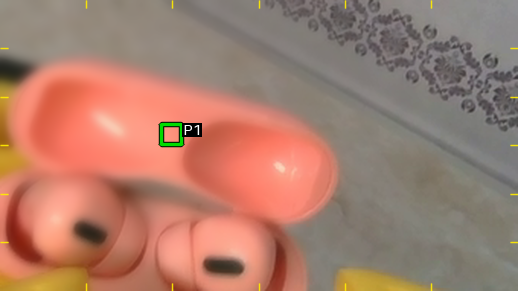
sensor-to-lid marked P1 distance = 4.2 in
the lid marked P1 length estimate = 2.3 in
